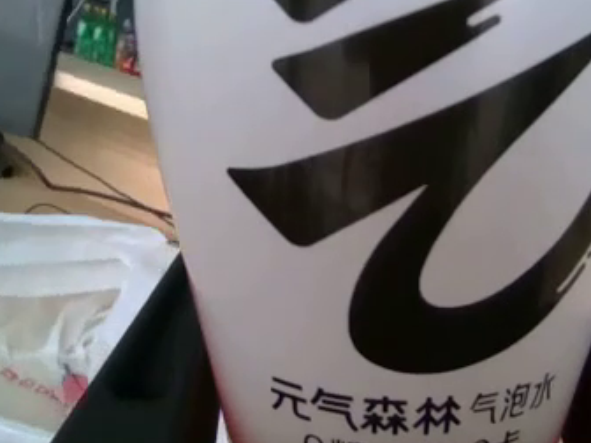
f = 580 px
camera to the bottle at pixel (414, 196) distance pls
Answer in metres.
roughly 0.059 m
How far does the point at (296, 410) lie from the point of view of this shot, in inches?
roughly 2.9 in
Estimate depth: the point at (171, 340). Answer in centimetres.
roughly 9.1 cm
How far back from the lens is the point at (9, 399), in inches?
roughly 14.5 in
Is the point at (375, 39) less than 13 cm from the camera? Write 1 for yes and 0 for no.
1
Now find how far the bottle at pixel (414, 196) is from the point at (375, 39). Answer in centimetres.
roughly 1.6 cm
